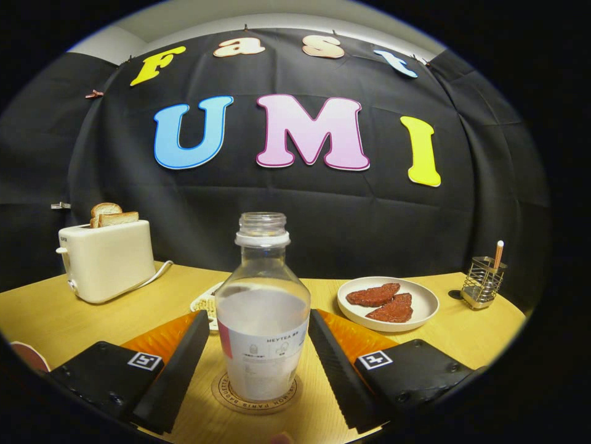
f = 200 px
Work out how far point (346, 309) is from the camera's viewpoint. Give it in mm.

~275 millimetres

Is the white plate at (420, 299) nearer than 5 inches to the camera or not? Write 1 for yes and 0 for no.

0

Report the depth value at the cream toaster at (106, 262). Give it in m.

~0.256 metres

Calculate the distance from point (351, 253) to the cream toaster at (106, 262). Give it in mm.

~626 millimetres

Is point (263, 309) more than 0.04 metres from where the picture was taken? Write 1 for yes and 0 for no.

1

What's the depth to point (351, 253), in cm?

~58.6 centimetres

